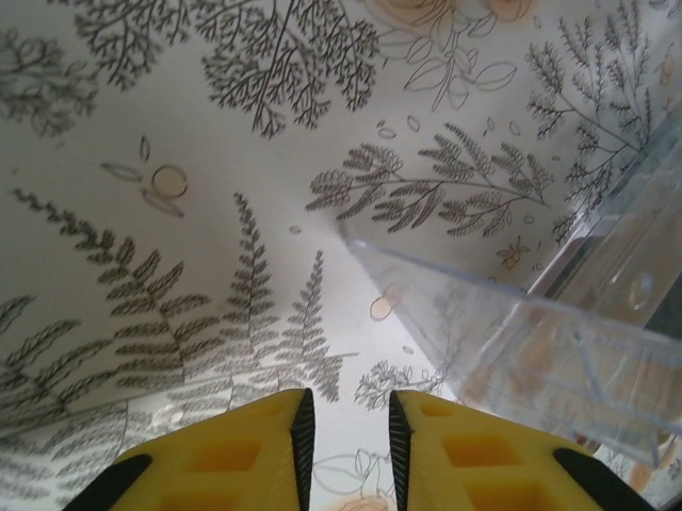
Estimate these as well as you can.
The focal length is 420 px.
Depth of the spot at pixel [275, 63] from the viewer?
Around 3.9 inches.
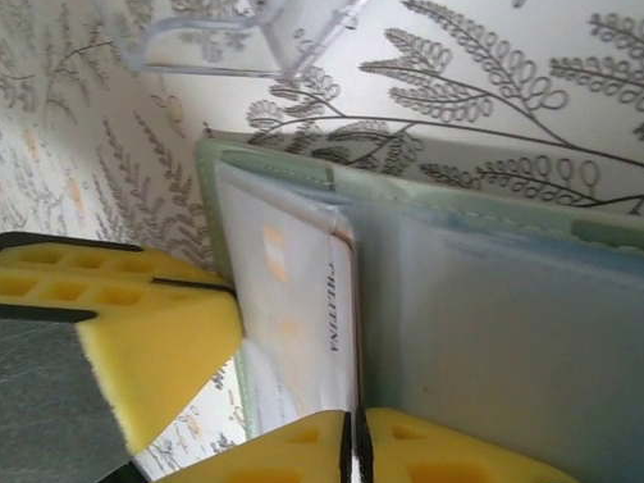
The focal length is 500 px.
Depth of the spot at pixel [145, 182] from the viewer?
Around 6.9 inches.
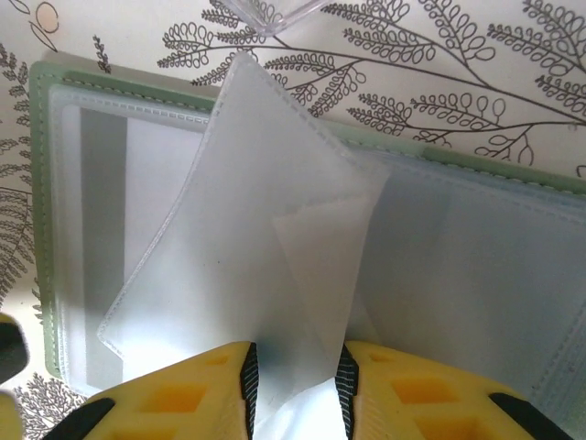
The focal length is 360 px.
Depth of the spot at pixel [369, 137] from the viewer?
Around 3.1 inches.
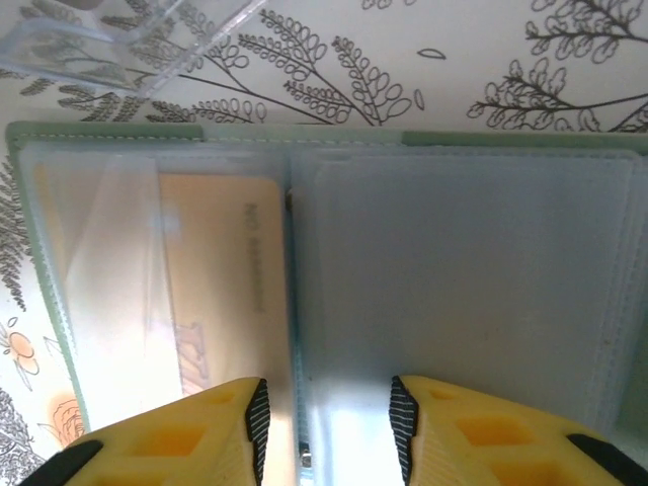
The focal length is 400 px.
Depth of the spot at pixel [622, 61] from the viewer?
Around 2.5 inches.
